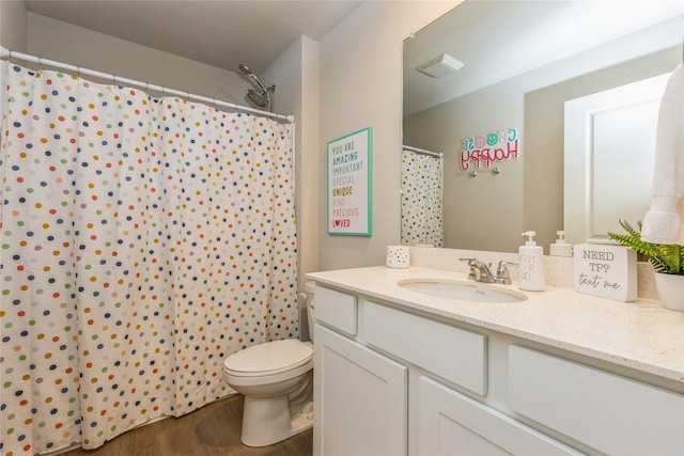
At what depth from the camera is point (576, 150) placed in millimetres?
1014

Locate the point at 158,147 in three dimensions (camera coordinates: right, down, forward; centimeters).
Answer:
(-106, -46, 176)

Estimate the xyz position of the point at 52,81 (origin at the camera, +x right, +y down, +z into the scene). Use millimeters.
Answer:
(-1374, -696, 1451)

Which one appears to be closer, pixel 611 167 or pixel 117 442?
pixel 611 167

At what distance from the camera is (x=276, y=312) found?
2.15 meters

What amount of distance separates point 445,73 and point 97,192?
1.83 m

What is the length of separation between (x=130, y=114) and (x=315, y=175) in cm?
113

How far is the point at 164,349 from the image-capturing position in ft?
5.81

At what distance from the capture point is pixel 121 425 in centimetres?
164

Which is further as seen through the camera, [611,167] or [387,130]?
[387,130]

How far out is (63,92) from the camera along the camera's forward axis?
148 cm

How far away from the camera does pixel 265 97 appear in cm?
246

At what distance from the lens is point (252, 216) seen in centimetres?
205

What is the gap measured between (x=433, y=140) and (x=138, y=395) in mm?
2090

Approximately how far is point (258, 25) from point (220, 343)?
2.11 m

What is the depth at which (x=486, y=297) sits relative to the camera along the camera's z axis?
44.6 inches

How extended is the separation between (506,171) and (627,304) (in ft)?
1.95

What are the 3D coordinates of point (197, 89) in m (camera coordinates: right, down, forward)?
(-1.22, -1.17, 2.56)

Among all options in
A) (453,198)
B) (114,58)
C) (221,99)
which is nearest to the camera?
(453,198)

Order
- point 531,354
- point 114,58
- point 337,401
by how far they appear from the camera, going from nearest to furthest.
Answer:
point 531,354 → point 337,401 → point 114,58

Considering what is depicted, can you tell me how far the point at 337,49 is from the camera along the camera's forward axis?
80.3 inches

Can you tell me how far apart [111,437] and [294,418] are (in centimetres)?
95

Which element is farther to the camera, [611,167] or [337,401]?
[337,401]
